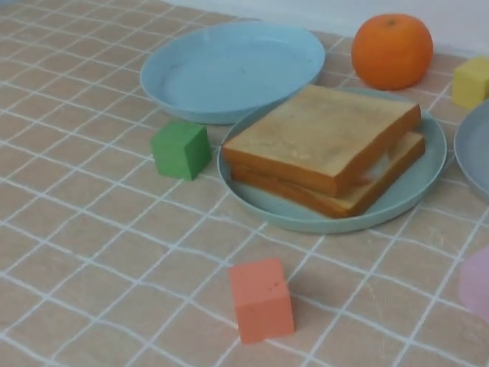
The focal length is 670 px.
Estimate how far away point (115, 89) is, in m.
0.692
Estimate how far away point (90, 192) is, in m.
0.560
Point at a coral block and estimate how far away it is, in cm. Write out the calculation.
Position in the image: (258, 280)
Opposite edges: (253, 262), (269, 337)
Size in pixels = sqrt((269 - 253)^2 + (337 - 262)^2) = 77 px
True size ≈ 4.8 cm
Depth = focal length * true size / size in pixels = 670 * 4.8 / 77 = 41.8 cm
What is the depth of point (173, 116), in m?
0.642
